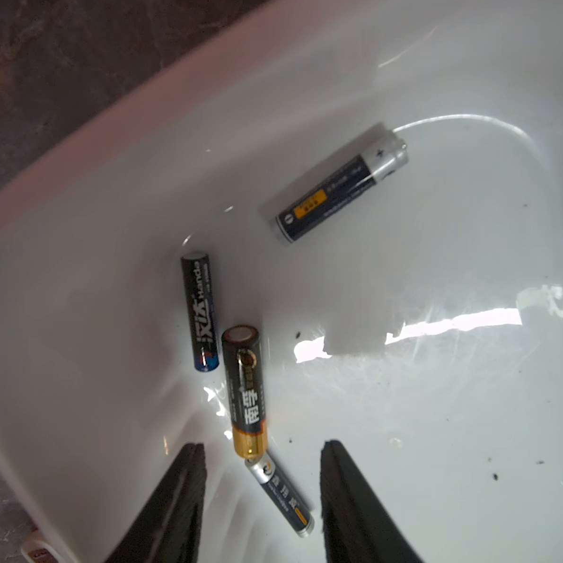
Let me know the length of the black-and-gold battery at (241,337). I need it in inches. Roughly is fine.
2 inches
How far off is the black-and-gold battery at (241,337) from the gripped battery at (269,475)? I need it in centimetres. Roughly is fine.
6 centimetres
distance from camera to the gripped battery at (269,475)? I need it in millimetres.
135 millimetres
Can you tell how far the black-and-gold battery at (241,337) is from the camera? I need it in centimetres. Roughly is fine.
11 centimetres
